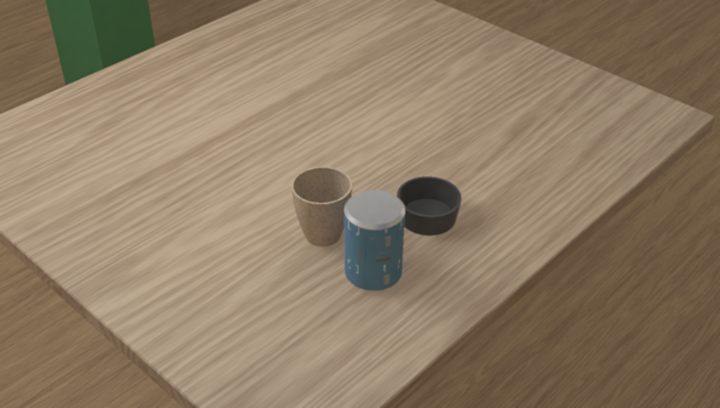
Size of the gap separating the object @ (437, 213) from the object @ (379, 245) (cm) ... 5.5
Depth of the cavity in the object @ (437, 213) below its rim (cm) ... 3.4
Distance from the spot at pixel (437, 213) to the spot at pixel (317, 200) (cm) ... 16.8
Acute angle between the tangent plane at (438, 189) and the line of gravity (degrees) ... 7
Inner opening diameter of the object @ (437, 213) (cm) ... 8.1
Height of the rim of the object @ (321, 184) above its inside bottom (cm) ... 8.3
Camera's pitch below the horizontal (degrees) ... 39
